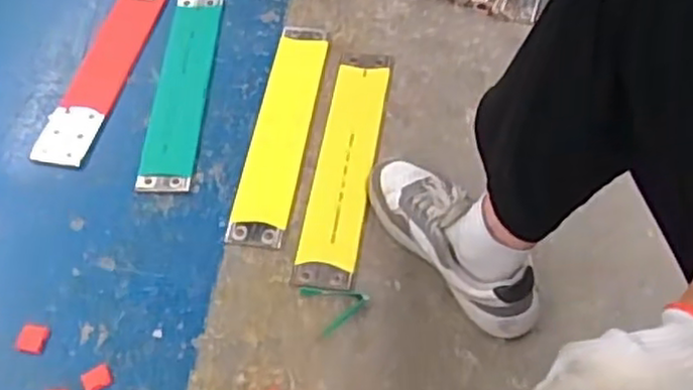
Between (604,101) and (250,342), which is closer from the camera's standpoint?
(604,101)

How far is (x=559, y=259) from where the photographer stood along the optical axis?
921 millimetres

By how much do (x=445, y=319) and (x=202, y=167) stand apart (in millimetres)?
403

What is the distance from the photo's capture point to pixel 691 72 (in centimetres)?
58.2

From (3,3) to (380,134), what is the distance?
670 millimetres

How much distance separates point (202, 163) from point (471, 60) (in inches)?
17.39

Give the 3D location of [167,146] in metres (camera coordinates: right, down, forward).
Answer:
(-0.262, -0.071, 1.043)

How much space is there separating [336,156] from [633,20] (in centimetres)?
51.5

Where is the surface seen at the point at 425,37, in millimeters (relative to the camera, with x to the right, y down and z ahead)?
(126, -253, 1137)

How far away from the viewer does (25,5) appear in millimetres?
1170

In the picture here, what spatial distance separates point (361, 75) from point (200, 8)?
0.31 m

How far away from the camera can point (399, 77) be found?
108.5 centimetres

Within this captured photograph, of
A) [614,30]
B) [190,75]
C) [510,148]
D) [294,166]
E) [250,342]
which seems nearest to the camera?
[614,30]

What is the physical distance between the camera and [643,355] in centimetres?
40.5

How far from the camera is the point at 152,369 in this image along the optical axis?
0.87 metres

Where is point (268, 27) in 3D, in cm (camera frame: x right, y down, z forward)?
(-12.8, -27.5, 116.3)

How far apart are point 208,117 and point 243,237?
21.8 cm

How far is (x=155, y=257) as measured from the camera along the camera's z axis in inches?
37.55

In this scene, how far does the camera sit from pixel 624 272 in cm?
91.2

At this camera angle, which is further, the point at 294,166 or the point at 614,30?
the point at 294,166

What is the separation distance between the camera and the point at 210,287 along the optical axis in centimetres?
92.4

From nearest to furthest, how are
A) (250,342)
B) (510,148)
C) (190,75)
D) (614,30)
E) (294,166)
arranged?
1. (614,30)
2. (510,148)
3. (250,342)
4. (294,166)
5. (190,75)

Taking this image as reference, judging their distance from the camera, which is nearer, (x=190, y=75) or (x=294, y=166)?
(x=294, y=166)
